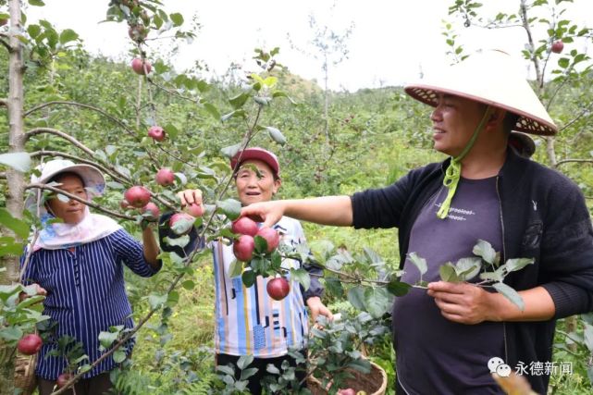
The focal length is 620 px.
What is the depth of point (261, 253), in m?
1.523
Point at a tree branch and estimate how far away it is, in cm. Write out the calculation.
Position in the image: (79, 200)
Edge pixels: (29, 184), (134, 219)
Apparent span = sqrt((134 - 29)^2 + (219 - 184)^2) = 111 px
True span: about 28.6 cm
Distance from the camera = focal length * true span / apparent span = 620 * 28.6 / 111 = 159.7 cm
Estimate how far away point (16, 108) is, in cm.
164.7
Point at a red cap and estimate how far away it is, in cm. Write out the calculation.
Position in the image: (258, 156)
Edge pixels: (235, 154), (278, 162)
Apparent span = sqrt((278 - 235)^2 + (162 - 154)^2) = 44 px
True span: about 16.7 cm
Distance from the camera = focal length * true span / apparent span = 620 * 16.7 / 44 = 235.3 cm
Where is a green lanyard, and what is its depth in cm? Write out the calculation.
Position in the image: (457, 167)
Edge pixels: (437, 216), (488, 105)
Apparent span = sqrt((488 - 437)^2 + (216 - 105)^2) = 122 px
True span: about 35.5 cm
Distance from the camera = focal length * true span / apparent span = 620 * 35.5 / 122 = 180.4 cm
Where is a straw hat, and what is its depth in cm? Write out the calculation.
Position in the image: (488, 90)
Edge pixels: (407, 86), (555, 125)
Apparent span = sqrt((555 - 407)^2 + (125 - 86)^2) = 153 px
True span: about 41.8 cm
Distance from the camera = focal length * true span / apparent span = 620 * 41.8 / 153 = 169.4 cm
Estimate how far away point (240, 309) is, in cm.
225.8
